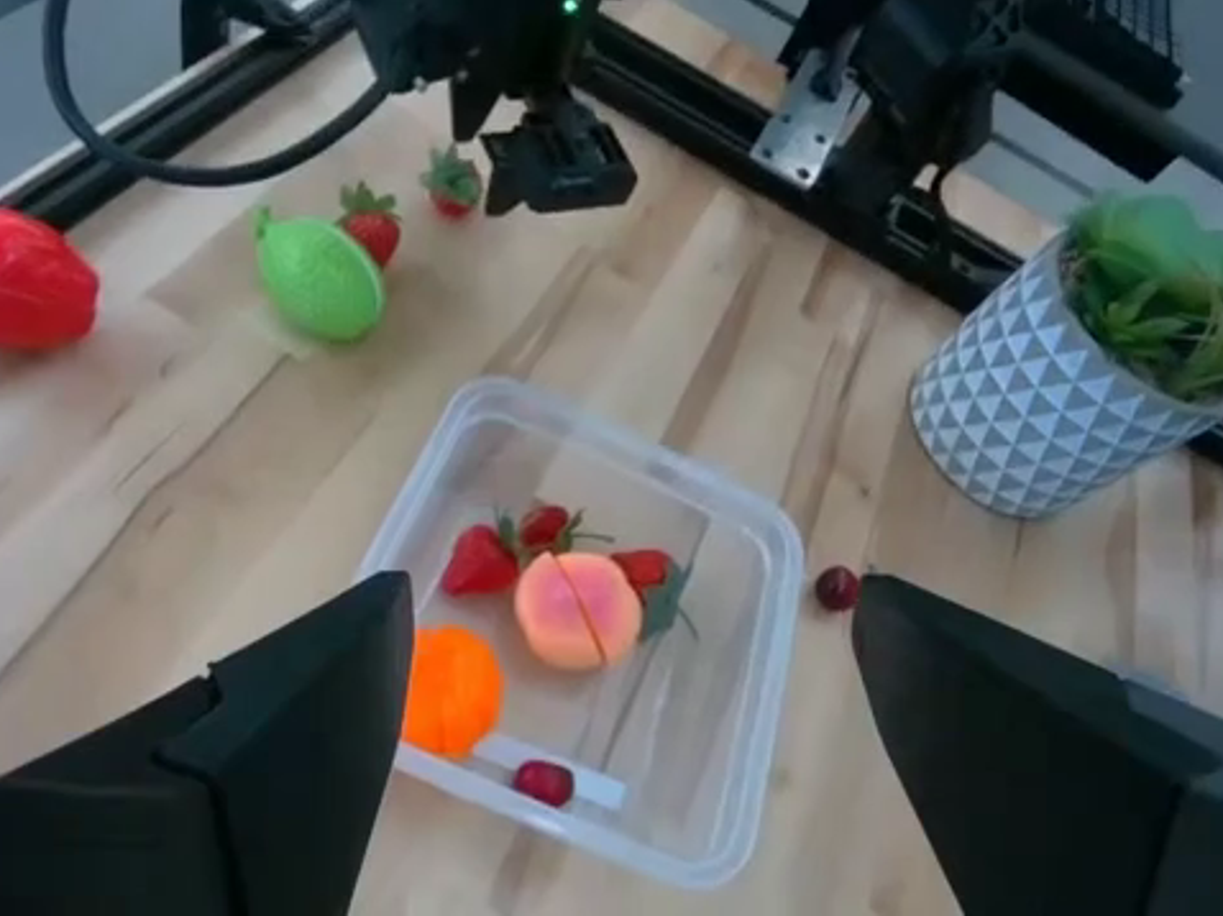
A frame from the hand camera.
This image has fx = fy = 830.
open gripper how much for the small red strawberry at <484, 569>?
2.9 centimetres

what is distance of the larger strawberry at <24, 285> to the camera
34.9 centimetres

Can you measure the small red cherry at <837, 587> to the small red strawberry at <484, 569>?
18.8 centimetres

